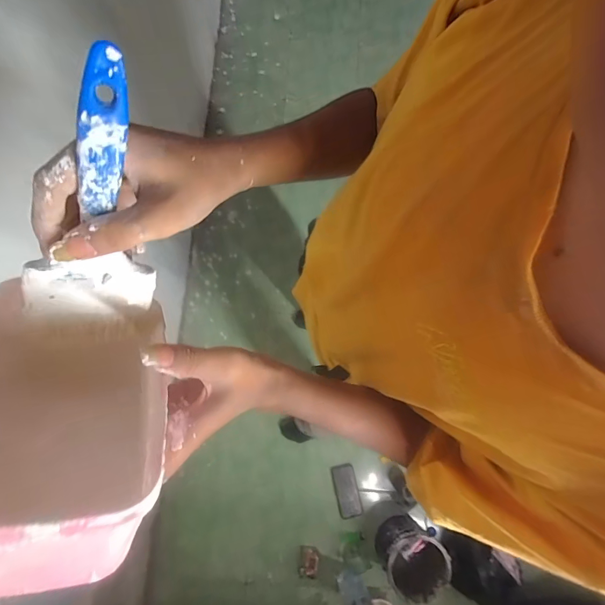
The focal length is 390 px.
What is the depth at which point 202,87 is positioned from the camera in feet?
6.613

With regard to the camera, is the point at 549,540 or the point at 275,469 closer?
the point at 549,540

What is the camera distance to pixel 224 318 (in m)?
1.449

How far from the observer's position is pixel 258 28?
1.712 metres

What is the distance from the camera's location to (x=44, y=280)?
23.9 cm

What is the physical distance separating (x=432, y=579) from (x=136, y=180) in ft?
4.606

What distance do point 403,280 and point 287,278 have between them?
1254mm

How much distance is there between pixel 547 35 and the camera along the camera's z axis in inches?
7.11

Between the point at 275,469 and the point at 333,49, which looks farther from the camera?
the point at 333,49

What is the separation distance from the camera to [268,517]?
1.318m

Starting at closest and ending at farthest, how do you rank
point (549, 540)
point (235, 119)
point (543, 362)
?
point (543, 362)
point (549, 540)
point (235, 119)

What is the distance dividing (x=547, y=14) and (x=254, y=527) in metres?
1.454

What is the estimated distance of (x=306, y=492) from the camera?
136.2 centimetres

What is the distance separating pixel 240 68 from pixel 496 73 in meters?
1.765

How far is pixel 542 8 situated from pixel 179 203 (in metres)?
0.217

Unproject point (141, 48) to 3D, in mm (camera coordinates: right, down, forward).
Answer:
(-697, -1100, 1664)

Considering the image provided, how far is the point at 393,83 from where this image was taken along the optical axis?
0.333m

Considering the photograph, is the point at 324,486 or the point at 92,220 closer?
the point at 92,220

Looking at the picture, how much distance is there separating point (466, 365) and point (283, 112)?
166.9 centimetres

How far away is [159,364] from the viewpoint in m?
0.247

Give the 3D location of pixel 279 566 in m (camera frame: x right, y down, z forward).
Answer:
(-0.077, 0.870, 1.285)

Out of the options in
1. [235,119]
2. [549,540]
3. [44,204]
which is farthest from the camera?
[235,119]

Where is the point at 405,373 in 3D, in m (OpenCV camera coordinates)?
(0.078, 0.054, 0.295)
